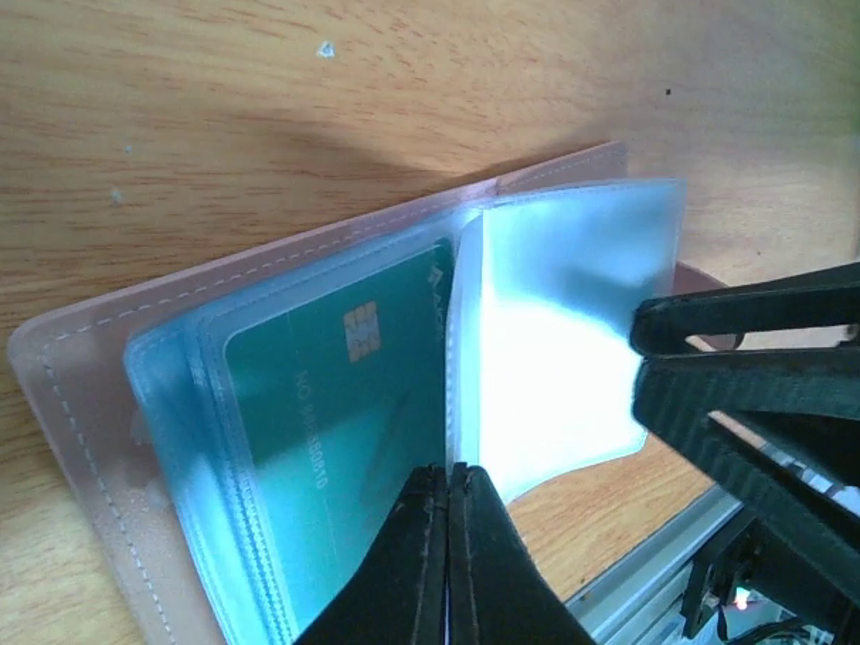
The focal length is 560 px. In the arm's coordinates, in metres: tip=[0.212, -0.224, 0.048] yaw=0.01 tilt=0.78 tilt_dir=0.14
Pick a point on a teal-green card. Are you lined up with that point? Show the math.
Teal-green card: at (329, 406)
Going straight down, the gripper lands at: (340, 420)
Offset right in the picture ≈ -0.002 m
Offset up in the picture ≈ 0.004 m
Picture right, in the arm's axes = (cos(yaw), sin(yaw)) = (cos(0.01), sin(0.01)) = (1.000, 0.010)
Picture up, in the arm's axes = (-sin(yaw), cos(yaw)) = (-0.010, 1.000)
Move = offset right × picture right + offset up × picture up = -0.002 × (1.000, 0.010) + 0.004 × (-0.010, 1.000) = (-0.002, 0.004) m
New position = tip + move = (0.212, -0.224) + (-0.002, 0.004) = (0.210, -0.220) m
Distance to move = √((-0.002)² + 0.004²) = 0.004 m
Lined up (within 0.02 m)? 0.004 < 0.02, so yes
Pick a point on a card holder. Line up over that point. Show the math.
Card holder: at (95, 376)
Going straight down, the gripper lands at: (340, 420)
Offset right in the picture ≈ -0.040 m
Offset up in the picture ≈ 0.022 m
Picture right, in the arm's axes = (cos(yaw), sin(yaw)) = (cos(0.01), sin(0.01)) = (1.000, 0.010)
Picture up, in the arm's axes = (-sin(yaw), cos(yaw)) = (-0.010, 1.000)
Move = offset right × picture right + offset up × picture up = -0.040 × (1.000, 0.010) + 0.022 × (-0.010, 1.000) = (-0.040, 0.022) m
New position = tip + move = (0.212, -0.224) + (-0.040, 0.022) = (0.172, -0.202) m
Distance to move = √((-0.040)² + 0.022²) = 0.046 m
Already lined up (within 0.02 m)? 0.046 ≥ 0.02, so no
